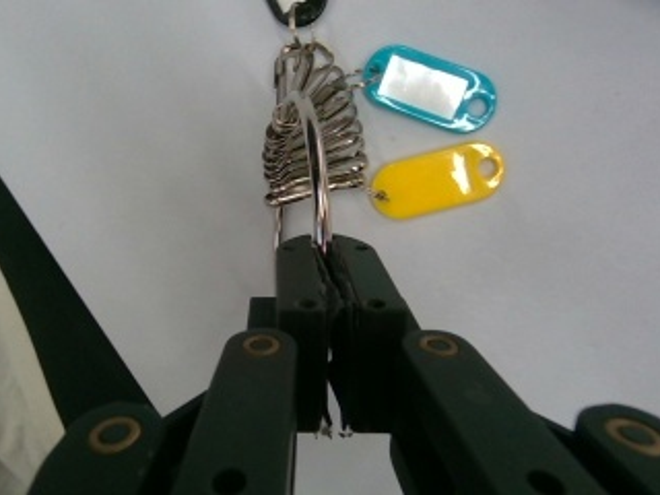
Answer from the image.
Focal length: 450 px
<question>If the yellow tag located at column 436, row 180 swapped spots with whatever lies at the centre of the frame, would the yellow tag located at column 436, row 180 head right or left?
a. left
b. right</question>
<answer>a</answer>
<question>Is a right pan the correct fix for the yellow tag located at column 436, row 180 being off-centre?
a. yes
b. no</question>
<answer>a</answer>
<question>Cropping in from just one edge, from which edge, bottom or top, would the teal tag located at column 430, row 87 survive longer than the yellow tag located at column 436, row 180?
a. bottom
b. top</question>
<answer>a</answer>
